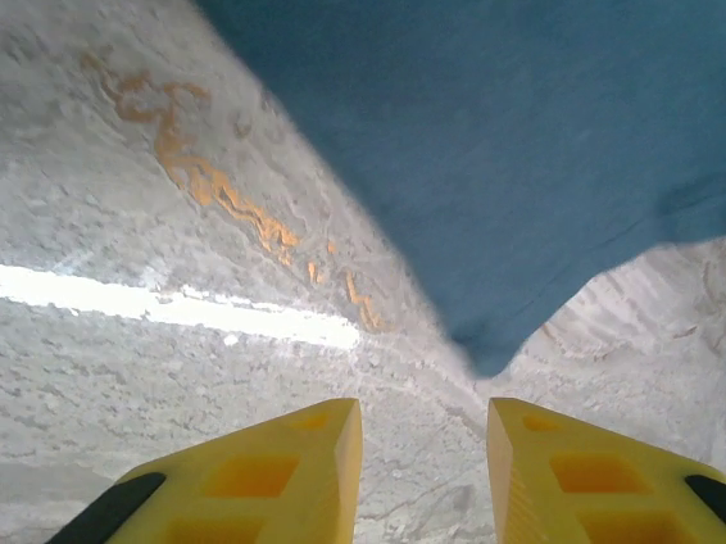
Does the blue cloth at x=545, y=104 lie left or right of the jaws? right
Is the blue cloth beyond where the jaws end up after a 5.1 cm advance along their pointing direction? Reply YES or NO. YES
